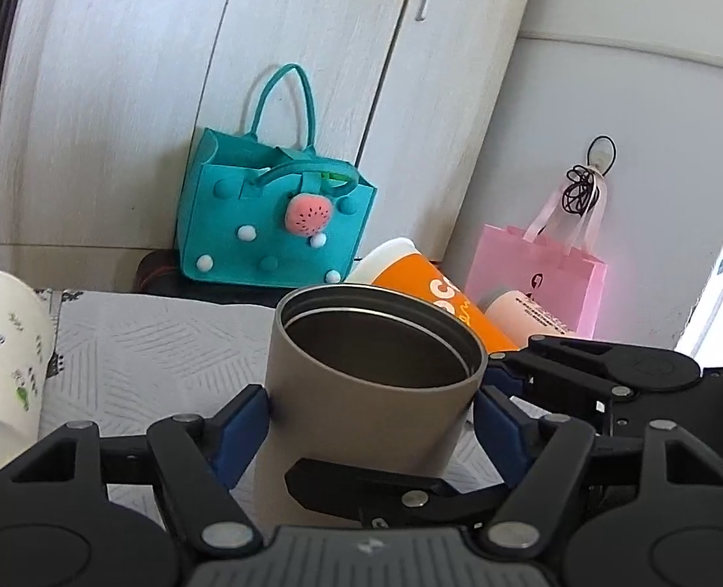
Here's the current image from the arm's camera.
Q1. is the camera less than 200 mm away from point <220, 459>
A1. Yes

Q2. Is point <676, 38> located more distant from the camera compared to point <553, 15>?
A2. No

Q3. Estimate the distance that separates point <553, 15> and point <563, 190>. I need it in millimeters.
A3. 475 mm

Q4. Compared with point <488, 77>, is point <563, 190> closer to the camera?
A4. Yes

